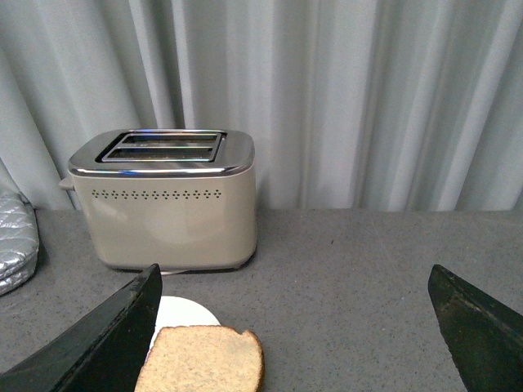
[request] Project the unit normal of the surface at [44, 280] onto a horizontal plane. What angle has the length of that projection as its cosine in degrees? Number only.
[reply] 90
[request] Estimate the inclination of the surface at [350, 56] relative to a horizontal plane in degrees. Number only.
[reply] 86
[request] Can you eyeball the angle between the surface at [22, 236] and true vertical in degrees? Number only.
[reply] 84
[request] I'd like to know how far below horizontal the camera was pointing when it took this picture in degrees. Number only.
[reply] 29
